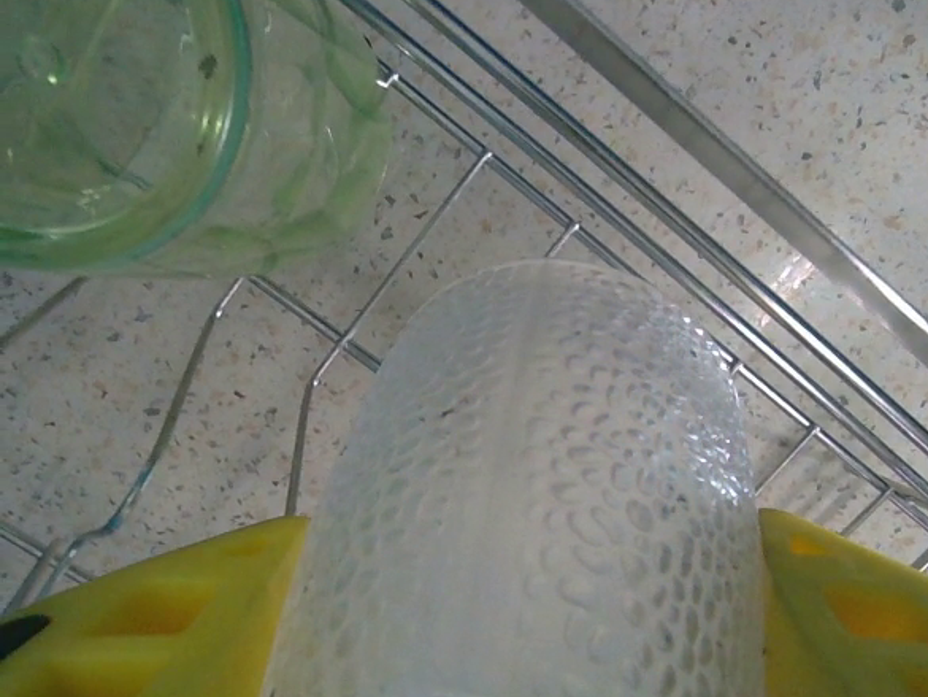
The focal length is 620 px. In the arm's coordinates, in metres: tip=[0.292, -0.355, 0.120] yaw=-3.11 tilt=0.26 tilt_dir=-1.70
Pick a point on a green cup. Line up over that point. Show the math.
Green cup: pixel (127, 107)
Spot straight below the gripper: (503, 365)
Offset right in the image ≈ -0.051 m
Offset up in the image ≈ 0.065 m
Image right, in the arm's axes = (cos(yaw), sin(yaw)) = (cos(-3.11), sin(-3.11)) = (-1.000, -0.032)
Image up, in the arm's axes = (-sin(yaw), cos(yaw)) = (0.032, -1.000)
Move = offset right × image right + offset up × image up = -0.051 × (-1.000, -0.032) + 0.065 × (0.032, -1.000) = (0.053, -0.063) m
New position = tip + move = (0.292, -0.355) + (0.053, -0.063) = (0.345, -0.418) m
Length of the move = √(0.053² + (-0.063)²) = 0.082 m
Lined up before the move (within 0.02 m)? 0.082 ≥ 0.02, so no
